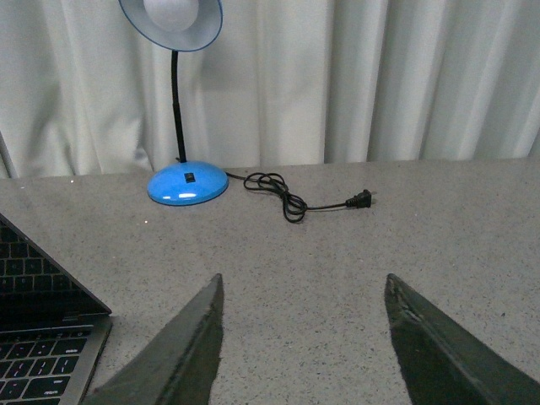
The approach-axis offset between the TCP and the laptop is 0.15 m.
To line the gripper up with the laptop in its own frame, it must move 0.20 m down.
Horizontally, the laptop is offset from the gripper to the left.
